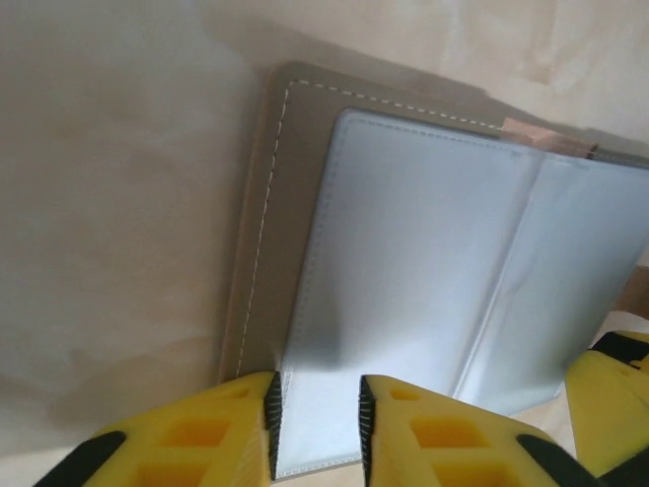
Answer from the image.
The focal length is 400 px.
| range to the grey stitched cover at (262, 224) (cm) | 8.0 |
| range to pixel (478, 292) (cm) | 11.5 |
| pixel (89, 208)-pixel (323, 410) closer to camera | pixel (89, 208) |
| straight-line distance the grey stitched cover at (262, 224) to pixel (296, 74) (cm) | 2.9 |
| camera depth of pixel (276, 102) (cm) | 7.2 |
| straight-line distance pixel (235, 384) to pixel (276, 102) (cm) | 5.6 |
